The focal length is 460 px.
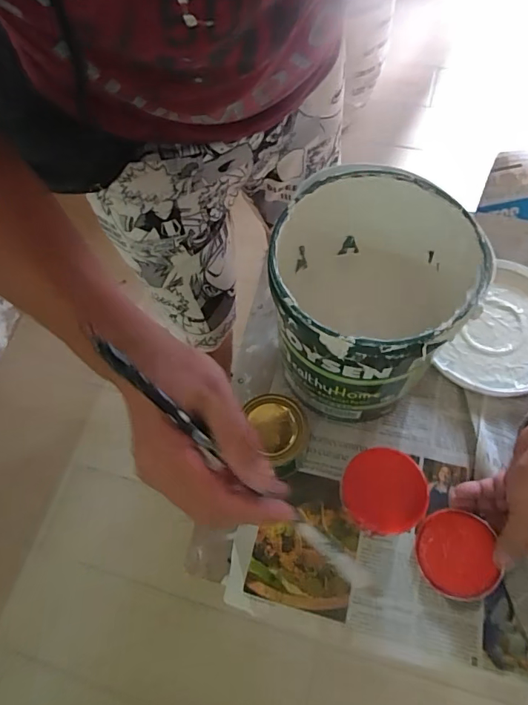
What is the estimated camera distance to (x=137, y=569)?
0.987 m

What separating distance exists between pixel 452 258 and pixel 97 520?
96.0 cm

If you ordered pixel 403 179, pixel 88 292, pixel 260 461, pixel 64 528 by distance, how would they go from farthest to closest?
1. pixel 64 528
2. pixel 403 179
3. pixel 88 292
4. pixel 260 461

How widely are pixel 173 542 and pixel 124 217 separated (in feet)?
2.458

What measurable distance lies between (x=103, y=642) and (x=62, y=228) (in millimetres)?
892

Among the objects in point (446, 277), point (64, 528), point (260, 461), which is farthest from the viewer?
point (64, 528)

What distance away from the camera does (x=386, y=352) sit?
340 millimetres

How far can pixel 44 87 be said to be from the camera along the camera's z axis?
441 millimetres

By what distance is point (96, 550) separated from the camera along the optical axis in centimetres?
101.2

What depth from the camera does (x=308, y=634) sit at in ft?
2.863

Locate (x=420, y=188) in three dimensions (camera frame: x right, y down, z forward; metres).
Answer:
(0.135, -0.142, 0.396)

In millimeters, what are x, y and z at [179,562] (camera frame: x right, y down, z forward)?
(-182, 450, 985)

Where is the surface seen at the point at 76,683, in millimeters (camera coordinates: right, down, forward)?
(-352, 619, 859)

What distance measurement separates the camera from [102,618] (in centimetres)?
93.1

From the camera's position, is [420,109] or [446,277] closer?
[446,277]

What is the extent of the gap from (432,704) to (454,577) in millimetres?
622

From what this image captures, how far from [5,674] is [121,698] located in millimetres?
235

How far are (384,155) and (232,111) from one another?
130.1 centimetres

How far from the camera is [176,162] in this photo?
1.616ft

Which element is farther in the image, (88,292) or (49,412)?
(49,412)

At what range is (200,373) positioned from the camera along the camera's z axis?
0.294 metres

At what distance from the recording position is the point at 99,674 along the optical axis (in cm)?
86.9

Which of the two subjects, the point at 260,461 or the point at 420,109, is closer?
the point at 260,461
